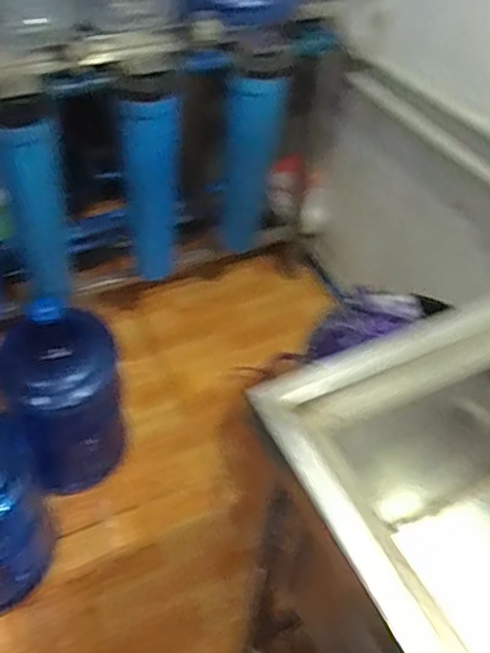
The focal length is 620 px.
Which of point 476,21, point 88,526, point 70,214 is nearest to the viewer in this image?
point 476,21

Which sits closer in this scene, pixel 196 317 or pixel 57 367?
pixel 57 367

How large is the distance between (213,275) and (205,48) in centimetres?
94.5

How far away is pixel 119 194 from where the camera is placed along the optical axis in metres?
2.04

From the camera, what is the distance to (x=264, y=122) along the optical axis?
171.7 centimetres

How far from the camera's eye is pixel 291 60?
50.85 inches

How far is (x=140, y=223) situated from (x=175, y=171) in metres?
0.21

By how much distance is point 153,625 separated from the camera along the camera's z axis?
1382 millimetres

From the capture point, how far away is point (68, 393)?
1.25 meters

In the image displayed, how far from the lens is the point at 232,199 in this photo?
193.4 cm

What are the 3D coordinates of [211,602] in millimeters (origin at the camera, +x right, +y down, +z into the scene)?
(-73, 572, 1400)

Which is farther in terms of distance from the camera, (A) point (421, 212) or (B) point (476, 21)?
(A) point (421, 212)

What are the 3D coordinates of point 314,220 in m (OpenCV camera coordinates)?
(0.218, -0.334, 1.938)

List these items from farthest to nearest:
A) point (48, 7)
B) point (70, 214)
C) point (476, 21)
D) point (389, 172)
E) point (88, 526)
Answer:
point (70, 214) > point (389, 172) > point (88, 526) > point (476, 21) > point (48, 7)

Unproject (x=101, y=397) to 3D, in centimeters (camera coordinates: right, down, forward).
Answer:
(-28.5, 13.8, 125.4)

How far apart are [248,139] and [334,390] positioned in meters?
1.31

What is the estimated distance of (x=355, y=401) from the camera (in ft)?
2.09

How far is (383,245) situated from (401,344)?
1237 mm

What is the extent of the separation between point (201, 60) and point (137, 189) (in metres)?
0.82

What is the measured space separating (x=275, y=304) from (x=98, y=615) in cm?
99.4

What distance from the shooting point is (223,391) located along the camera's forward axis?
5.788ft

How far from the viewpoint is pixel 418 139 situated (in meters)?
1.51
